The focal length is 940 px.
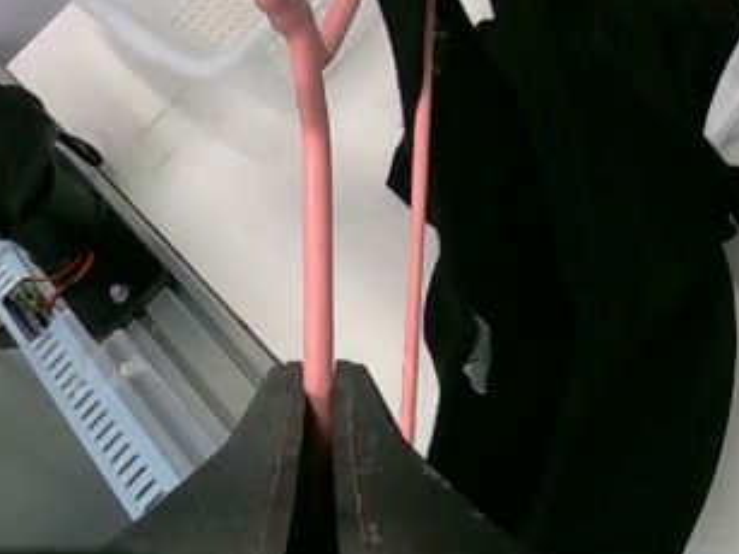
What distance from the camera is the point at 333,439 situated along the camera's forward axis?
10.9 centimetres

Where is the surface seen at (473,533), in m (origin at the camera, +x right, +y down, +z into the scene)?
(0.009, 0.022, 0.083)

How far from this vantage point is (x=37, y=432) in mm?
630

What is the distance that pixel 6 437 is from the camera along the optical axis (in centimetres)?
63.8

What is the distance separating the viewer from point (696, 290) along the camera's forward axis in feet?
1.511

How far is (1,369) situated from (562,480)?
16.73 inches

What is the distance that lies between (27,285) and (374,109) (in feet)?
0.955

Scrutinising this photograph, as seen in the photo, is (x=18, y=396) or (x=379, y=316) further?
(x=18, y=396)

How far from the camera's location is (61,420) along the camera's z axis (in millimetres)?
625

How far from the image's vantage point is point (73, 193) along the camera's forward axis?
0.641 metres

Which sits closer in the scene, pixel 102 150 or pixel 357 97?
pixel 357 97

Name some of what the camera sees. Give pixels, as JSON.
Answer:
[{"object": "pink hanger", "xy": [316, 145]}]

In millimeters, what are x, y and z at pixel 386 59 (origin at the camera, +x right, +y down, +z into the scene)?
(11, -152, 657)

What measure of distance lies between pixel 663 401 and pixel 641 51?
0.680 ft

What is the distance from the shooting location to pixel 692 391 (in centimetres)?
45.1

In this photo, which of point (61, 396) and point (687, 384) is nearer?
point (687, 384)

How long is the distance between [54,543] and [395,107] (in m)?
0.360

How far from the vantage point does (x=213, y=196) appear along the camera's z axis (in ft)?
2.184
